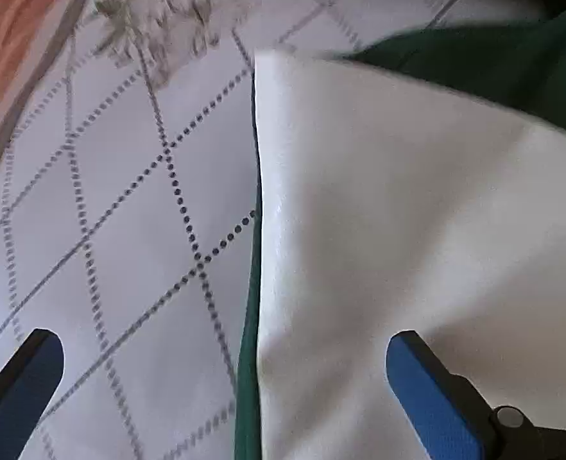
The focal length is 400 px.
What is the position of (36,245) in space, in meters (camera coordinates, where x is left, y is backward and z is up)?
(0.137, -0.190, -0.010)

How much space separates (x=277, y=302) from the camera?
0.481ft

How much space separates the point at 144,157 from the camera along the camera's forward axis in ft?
0.627

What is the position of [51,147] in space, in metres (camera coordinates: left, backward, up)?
(0.141, -0.209, 0.051)

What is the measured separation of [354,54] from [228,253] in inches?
4.55

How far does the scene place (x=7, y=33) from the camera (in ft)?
0.880

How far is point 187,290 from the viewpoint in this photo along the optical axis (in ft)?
0.545

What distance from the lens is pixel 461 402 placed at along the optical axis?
78 mm

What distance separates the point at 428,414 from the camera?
87 millimetres

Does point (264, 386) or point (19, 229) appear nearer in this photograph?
point (264, 386)

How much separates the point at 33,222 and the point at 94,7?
0.179 metres

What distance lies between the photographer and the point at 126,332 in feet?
0.544

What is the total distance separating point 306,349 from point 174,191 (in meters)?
0.096

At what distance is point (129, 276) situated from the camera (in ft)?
0.569

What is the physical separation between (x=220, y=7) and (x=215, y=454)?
241 millimetres

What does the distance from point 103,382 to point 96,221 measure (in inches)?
3.23

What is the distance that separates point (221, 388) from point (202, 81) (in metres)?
0.153

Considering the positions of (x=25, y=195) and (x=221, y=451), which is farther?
(x=25, y=195)

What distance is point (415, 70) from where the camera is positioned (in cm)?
16.9

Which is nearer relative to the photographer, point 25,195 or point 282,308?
point 282,308

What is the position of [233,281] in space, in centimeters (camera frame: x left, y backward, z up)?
(2.0, -16.3, -2.2)
